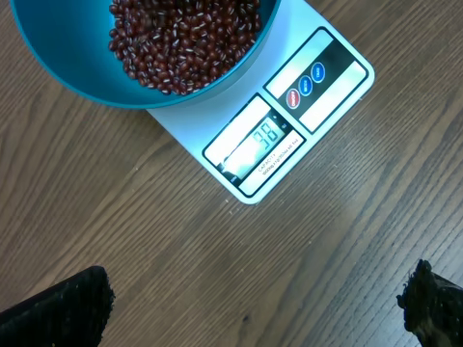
depth at the scale at (x=278, y=130) (metres) = 0.254
fingertips → the bowl at (x=62, y=78) (metres) = 0.171
tool tip to the beans at (x=181, y=43) along axis (metres) = 0.173
